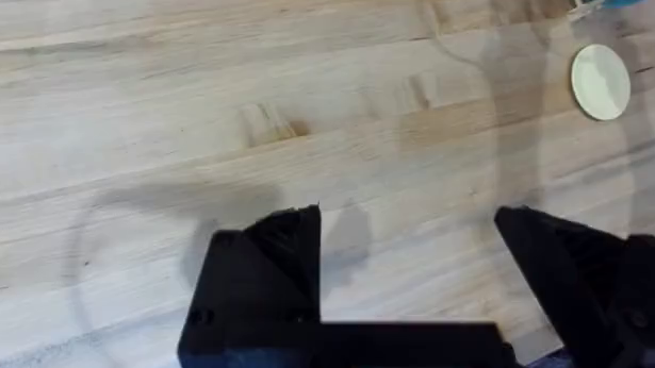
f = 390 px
1. What's the range from the camera to point (146, 355), in cm? Reply in plain English.
37.5 cm or so.
2. Tell me the distance from the viewpoint to point (278, 78). Use cm. Reply in plain English.
Point (278, 78) sits about 43.9 cm away.
3. I want to know how far point (246, 43) is from the camera. Use cm. Reply in plain English.
I'd estimate 43.1 cm.
4. What's the distance from my viewpoint to point (382, 241), in cm? Reply in plain English.
46.3 cm or so.
5. Where along the depth axis is point (115, 113), counting from the camera, in cm? Reply in plain English.
Looks like 38.3 cm.
6. depth of point (363, 171)
Use cm. Reply in plain English.
The camera is 46.2 cm from point (363, 171).
7. How far from the camera would you say point (378, 208) is, in cm? Reply in plain English.
Its depth is about 46.5 cm.
